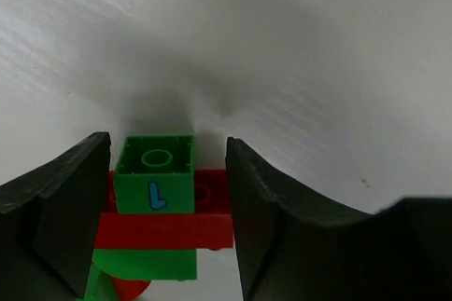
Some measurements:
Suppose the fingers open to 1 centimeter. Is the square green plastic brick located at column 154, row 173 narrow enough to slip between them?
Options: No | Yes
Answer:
No
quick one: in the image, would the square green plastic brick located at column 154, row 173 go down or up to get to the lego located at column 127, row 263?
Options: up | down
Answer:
down
